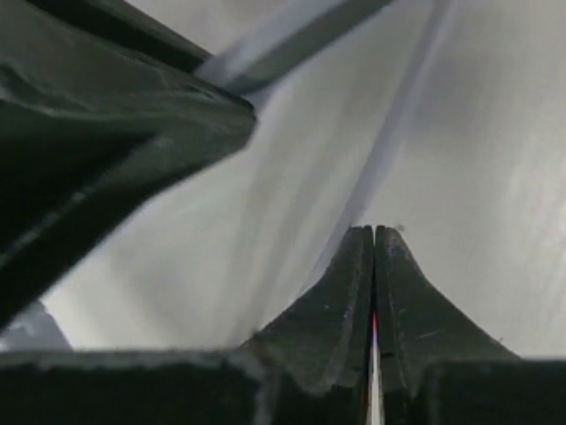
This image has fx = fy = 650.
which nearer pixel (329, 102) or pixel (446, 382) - pixel (446, 382)
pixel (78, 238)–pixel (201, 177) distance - 66mm
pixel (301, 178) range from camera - 178mm
